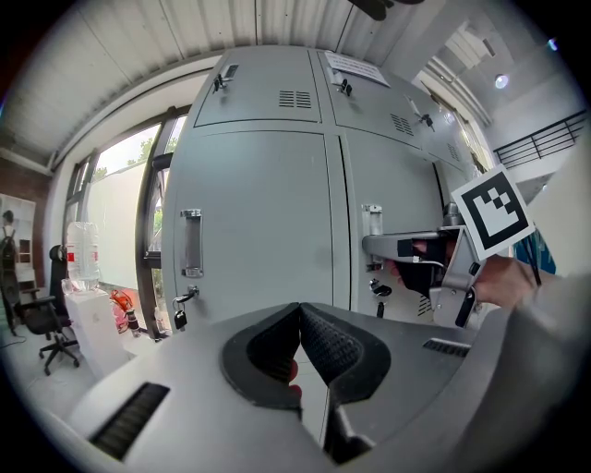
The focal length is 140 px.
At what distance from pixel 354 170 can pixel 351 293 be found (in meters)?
0.21

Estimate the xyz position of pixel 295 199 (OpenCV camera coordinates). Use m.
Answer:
(-0.001, -0.057, 0.210)

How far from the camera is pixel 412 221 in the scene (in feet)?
0.77

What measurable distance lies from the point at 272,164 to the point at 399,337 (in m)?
0.25

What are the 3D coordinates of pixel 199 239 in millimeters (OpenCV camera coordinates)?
(-151, 6, 190)

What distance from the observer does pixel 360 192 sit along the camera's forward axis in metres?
0.22

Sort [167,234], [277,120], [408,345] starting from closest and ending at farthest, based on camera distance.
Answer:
[408,345]
[167,234]
[277,120]

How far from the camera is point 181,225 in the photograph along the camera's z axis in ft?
0.61

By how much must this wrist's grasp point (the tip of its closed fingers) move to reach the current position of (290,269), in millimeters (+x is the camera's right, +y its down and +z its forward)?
(-17, -4, 94)

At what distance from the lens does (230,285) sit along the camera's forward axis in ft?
0.63

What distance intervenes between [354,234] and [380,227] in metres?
0.06

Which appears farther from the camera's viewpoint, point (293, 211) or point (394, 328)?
point (293, 211)

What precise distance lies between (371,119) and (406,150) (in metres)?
0.11

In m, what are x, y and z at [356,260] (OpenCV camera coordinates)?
(0.099, 0.040, 0.216)

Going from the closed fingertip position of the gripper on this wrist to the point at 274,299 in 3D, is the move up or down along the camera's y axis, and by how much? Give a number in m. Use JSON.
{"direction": "down", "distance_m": 0.043}

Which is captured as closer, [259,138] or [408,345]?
[408,345]

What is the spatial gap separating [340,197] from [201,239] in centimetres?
23.1

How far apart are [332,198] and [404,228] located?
15.7cm

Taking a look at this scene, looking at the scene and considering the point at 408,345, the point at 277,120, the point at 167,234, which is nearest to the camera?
the point at 408,345

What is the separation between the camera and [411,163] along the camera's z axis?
0.25m

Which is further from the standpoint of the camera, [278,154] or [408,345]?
[278,154]

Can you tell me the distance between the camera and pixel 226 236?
7.70 inches

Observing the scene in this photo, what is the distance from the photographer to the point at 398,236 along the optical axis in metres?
0.14

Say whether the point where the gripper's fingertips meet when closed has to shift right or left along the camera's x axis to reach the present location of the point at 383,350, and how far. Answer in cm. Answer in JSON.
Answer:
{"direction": "right", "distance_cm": 3.1}

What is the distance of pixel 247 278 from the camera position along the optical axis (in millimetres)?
196

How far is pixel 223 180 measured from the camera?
199 millimetres

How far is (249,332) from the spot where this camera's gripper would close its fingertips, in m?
0.06
